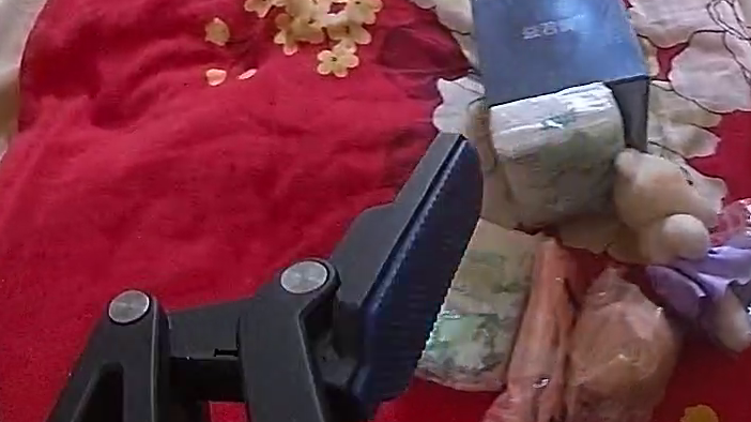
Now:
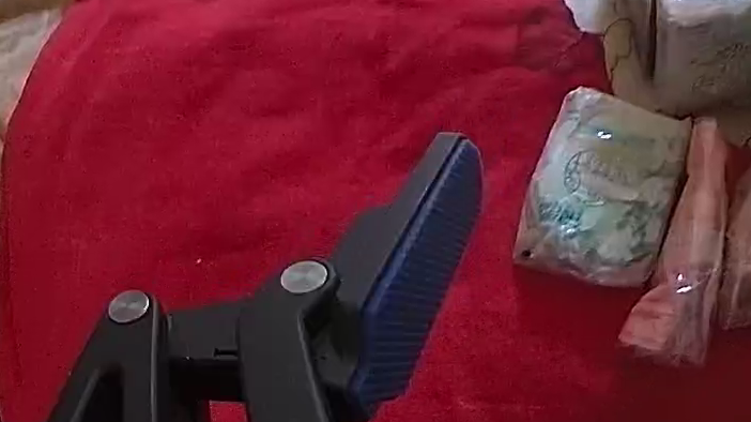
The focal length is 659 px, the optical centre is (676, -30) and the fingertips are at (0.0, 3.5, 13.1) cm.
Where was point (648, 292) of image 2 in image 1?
[497, 398]
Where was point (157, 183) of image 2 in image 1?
[91, 300]
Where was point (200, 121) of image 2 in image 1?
[124, 244]
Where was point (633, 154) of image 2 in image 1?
[487, 271]
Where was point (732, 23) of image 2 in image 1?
[557, 151]
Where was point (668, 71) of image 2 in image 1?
[515, 192]
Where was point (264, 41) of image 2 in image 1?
[173, 171]
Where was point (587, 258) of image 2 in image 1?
[445, 367]
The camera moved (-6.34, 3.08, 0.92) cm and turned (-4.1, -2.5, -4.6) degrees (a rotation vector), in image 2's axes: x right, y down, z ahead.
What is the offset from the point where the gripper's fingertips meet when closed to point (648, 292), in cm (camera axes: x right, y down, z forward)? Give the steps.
Match in image 1: (497, 398)
Lens distortion: too large to triangulate
Estimated depth ≈ 22.1 cm
Right of the camera ≈ -1.0 cm
Down from the camera ≈ 11.8 cm
From the fingertips = (right, down, depth) − fingertips = (-1.0, 11.8, 22.1) − (0.0, 3.5, 13.1) = (-1.0, 8.3, 9.0) cm
Would the fingertips close on that exact spot? no
